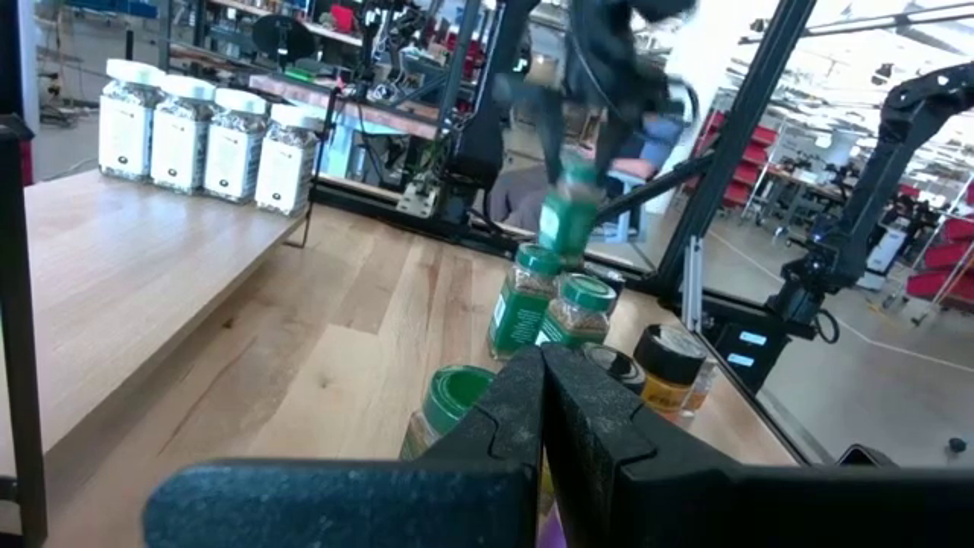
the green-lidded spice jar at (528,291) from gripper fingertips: 34 centimeters
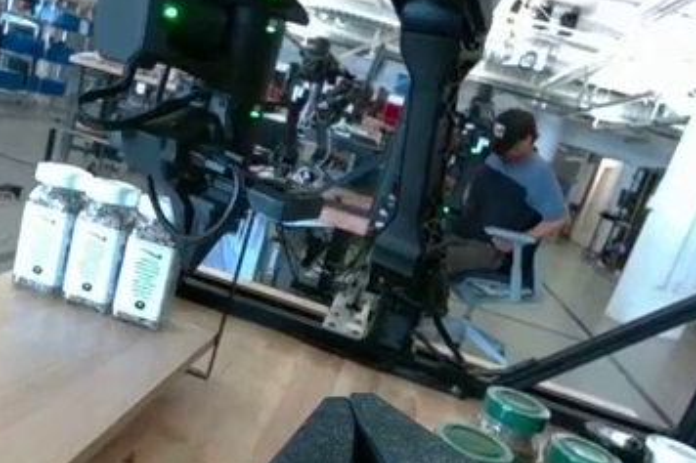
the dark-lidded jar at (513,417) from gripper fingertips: 34 centimeters
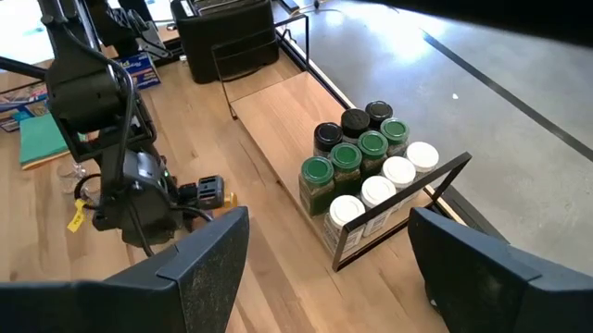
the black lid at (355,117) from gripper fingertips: 37 centimeters
